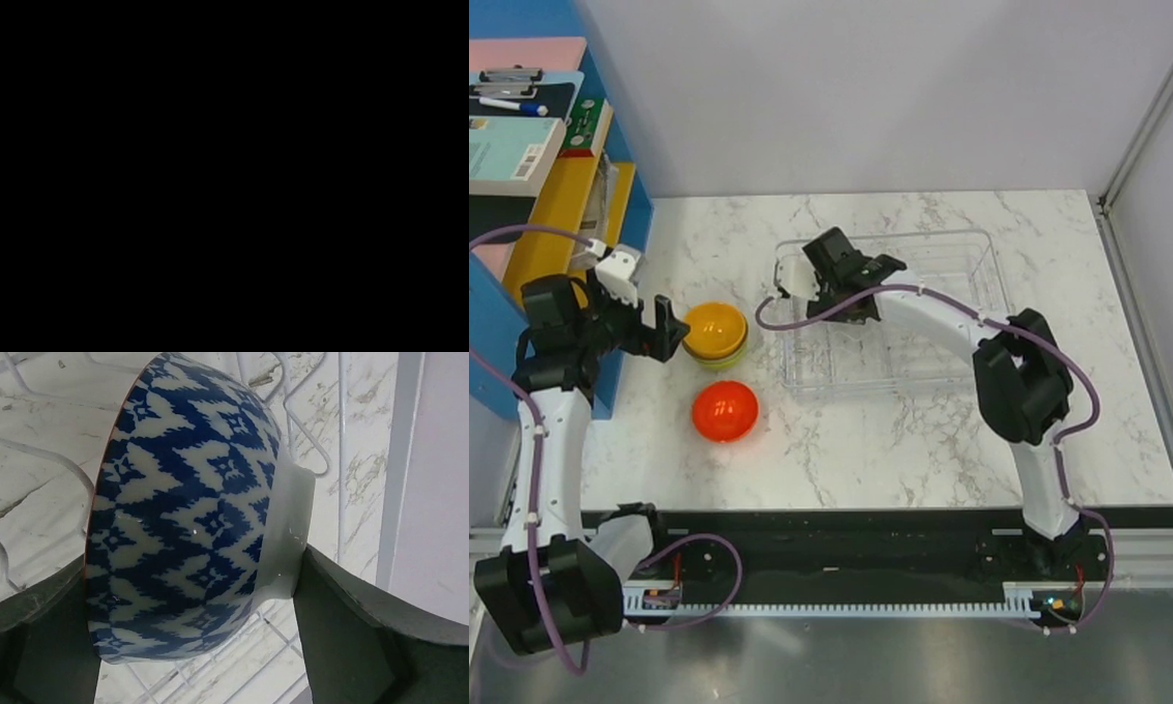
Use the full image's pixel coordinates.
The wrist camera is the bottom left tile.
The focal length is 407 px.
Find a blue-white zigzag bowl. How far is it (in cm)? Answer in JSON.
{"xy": [188, 524], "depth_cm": 10.4}
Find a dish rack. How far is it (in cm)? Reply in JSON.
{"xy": [1, 369], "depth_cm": 17.4}
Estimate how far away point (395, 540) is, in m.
0.55
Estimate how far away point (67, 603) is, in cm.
9.6
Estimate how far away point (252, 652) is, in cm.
44.3
